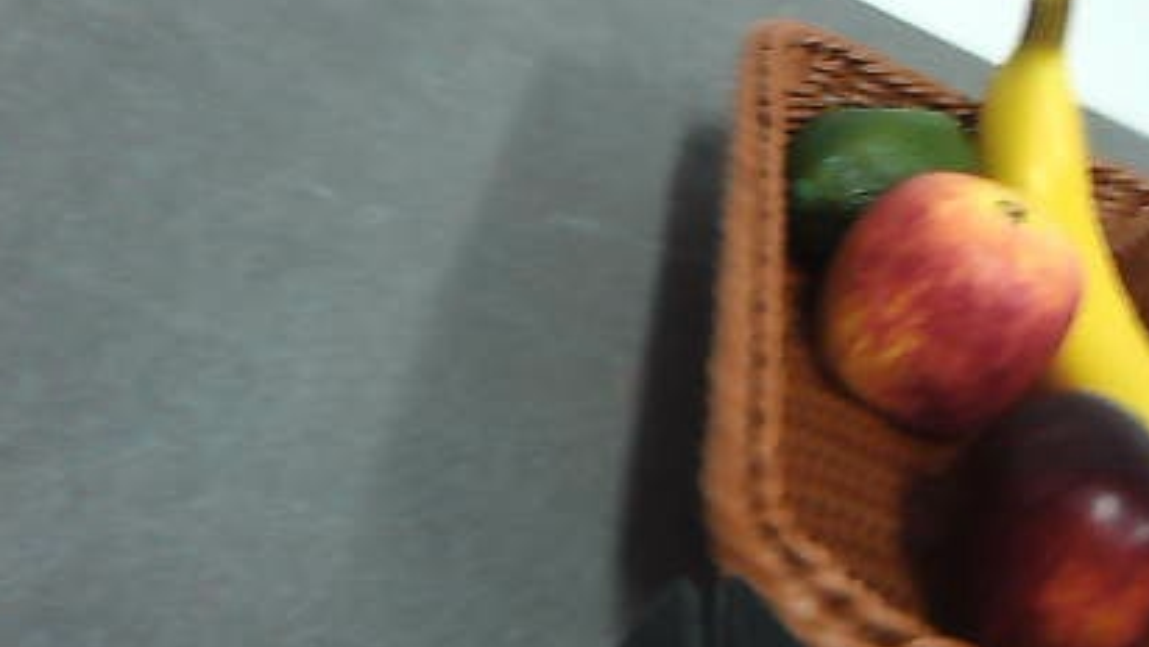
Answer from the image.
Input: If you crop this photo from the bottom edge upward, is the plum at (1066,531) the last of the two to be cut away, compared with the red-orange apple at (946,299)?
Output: no
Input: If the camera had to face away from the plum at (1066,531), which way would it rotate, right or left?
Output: left
